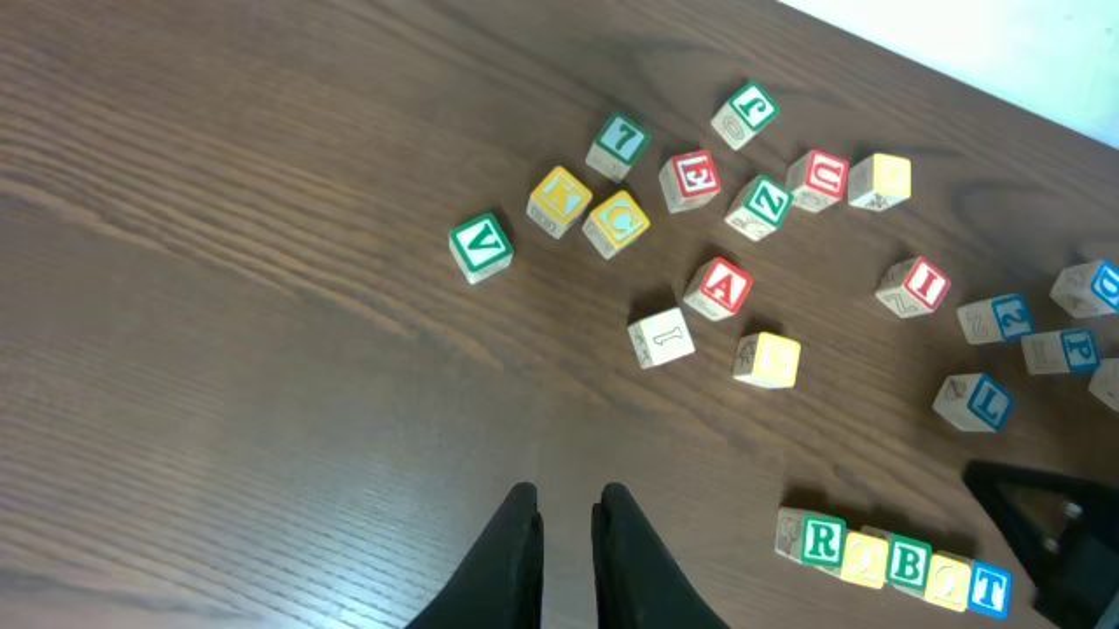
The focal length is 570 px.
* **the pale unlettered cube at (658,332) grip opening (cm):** 3.5
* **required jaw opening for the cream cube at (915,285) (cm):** 4.1
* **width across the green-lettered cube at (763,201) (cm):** 3.7
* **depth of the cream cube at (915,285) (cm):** 39.6
